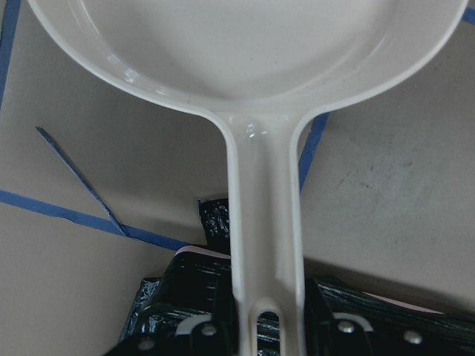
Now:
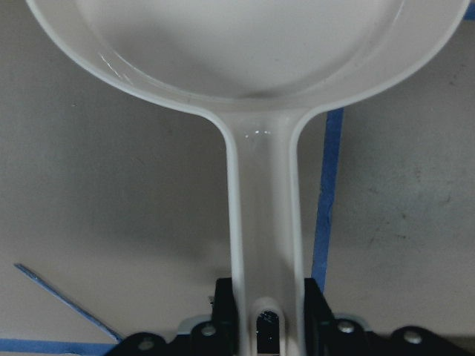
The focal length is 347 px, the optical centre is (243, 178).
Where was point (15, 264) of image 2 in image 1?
[36, 127]
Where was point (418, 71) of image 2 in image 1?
hidden
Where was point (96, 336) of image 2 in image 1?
[91, 207]
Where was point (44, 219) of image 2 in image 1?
[72, 92]
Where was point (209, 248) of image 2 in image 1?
[208, 154]
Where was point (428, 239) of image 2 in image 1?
[386, 193]
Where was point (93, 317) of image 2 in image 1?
[92, 190]
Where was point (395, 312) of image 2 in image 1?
[345, 247]
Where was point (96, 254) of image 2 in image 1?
[110, 135]
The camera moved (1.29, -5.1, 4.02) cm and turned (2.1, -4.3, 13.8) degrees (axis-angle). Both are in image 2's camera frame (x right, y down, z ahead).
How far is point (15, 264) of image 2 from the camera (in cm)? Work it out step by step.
In image 1: (36, 127)
Lens distortion: small
With the camera's turn undone = (36, 127) rotated by (-2.1, 4.3, -13.8) degrees = (66, 187)
Parallax in y = 187 - 264 = -77 px
Pixels from centre = 187 - 178 = 9 px
Depth = (focal length · move down - pixels from centre · move ahead) / parallax = (347 · (-5.1) - 9 · 4.02) / (-77) = (-1769.7 - 36.18) / (-77) = -1805.88 / (-77) = 23.5 cm
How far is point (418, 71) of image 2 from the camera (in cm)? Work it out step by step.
In image 1: hidden, so can't triangulate
Depth by eye ≈ 21.7 cm
